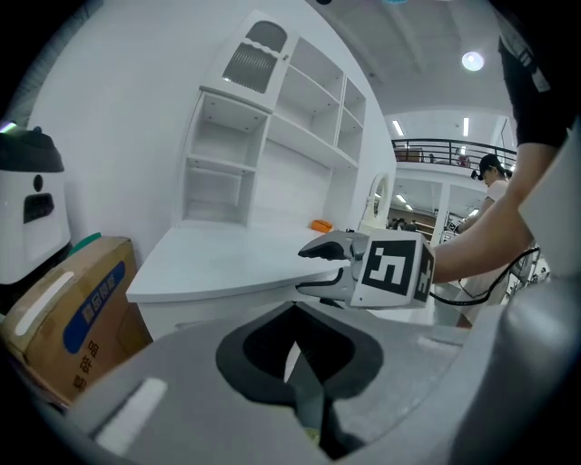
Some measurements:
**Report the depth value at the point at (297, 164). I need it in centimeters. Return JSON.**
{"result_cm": 83.7}

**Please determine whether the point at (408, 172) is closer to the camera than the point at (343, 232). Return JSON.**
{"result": false}

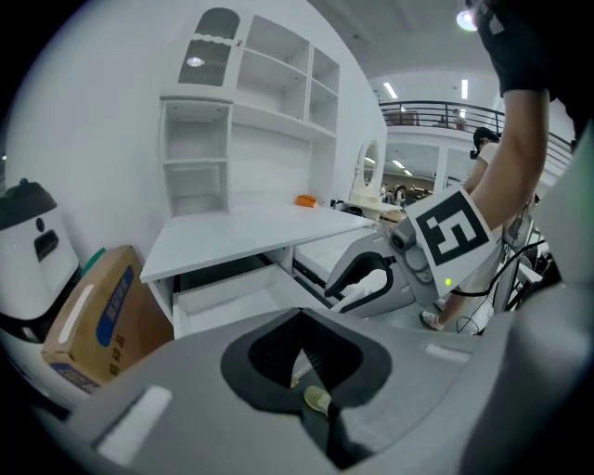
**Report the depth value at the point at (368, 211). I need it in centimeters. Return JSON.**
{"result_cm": 132.7}

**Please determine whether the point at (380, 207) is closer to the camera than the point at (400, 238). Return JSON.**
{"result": false}

